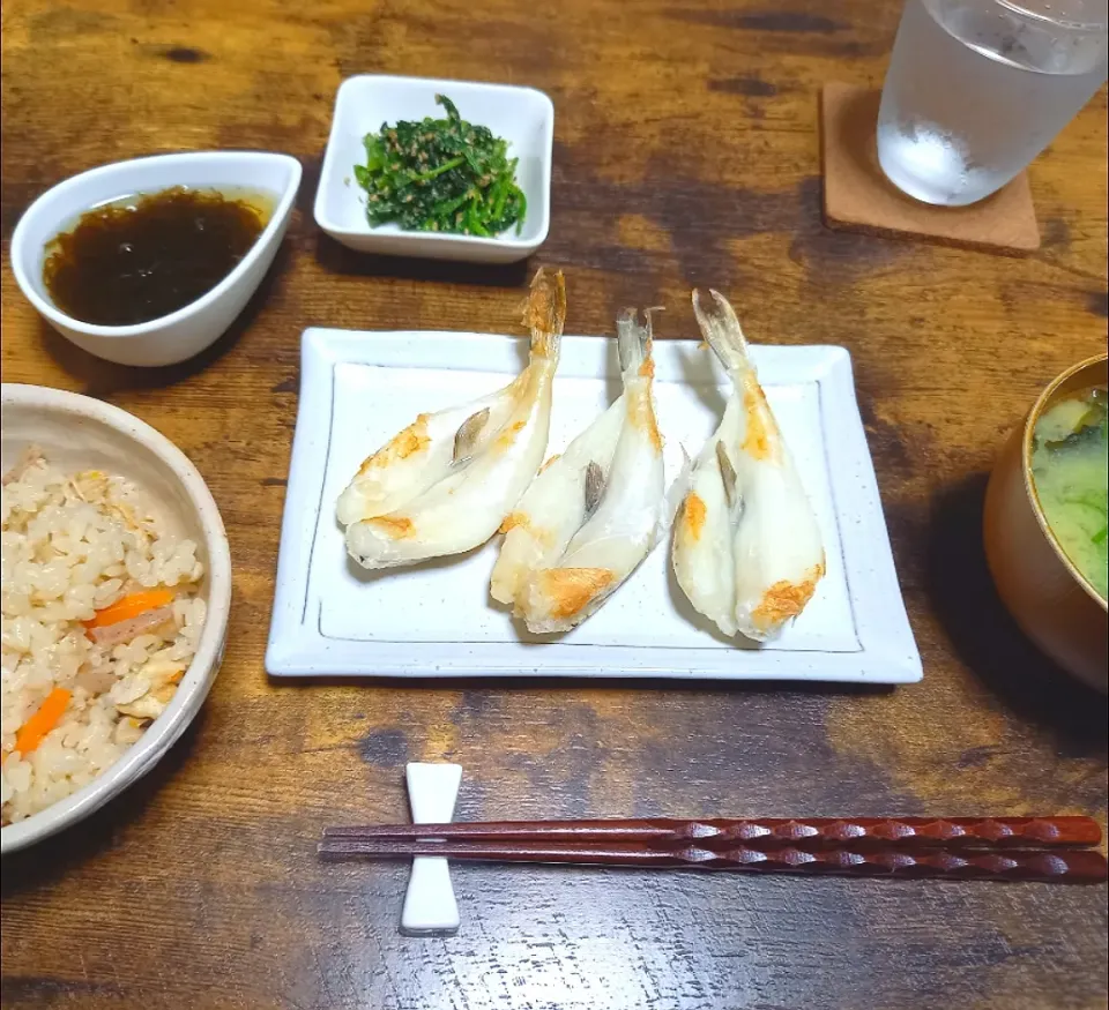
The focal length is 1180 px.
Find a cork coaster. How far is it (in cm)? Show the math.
Position in the image: (892, 206)
Opposite edges: (820, 141), (1028, 252)
Apparent size = sqrt((1028 - 820)^2 + (252 - 141)^2) = 236 px
Real size ≈ 9.6 cm
Depth = focal length * real size / apparent size = 1180 * 9.6 / 236 = 48.0 cm
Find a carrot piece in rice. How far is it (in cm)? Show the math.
Position in the image: (131, 607)
Opposite edges: (83, 623), (171, 592)
Apparent size = sqrt((171 - 83)^2 + (623 - 592)^2) = 93 px
Real size ≈ 2.7 cm
Depth = focal length * real size / apparent size = 1180 * 2.7 / 93 = 34.3 cm
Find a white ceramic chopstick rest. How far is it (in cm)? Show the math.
Position in the image: (431, 868)
Opposite edges: (429, 933), (433, 764)
Apparent size = sqrt((433 - 429)^2 + (933 - 764)^2) = 169 px
Real size ≈ 4.8 cm
Depth = focal length * real size / apparent size = 1180 * 4.8 / 169 = 33.5 cm
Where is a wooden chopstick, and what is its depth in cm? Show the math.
Position in the image: (768, 835)
Opposite edges: (324, 835), (1098, 829)
Apparent size = sqrt((1098 - 324)^2 + (835 - 829)^2) = 774 px
Real size ≈ 22.5 cm
Depth = focal length * real size / apparent size = 1180 * 22.5 / 774 = 34.3 cm
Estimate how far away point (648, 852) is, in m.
0.341
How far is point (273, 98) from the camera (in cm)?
47.7
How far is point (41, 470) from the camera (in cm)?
35.2
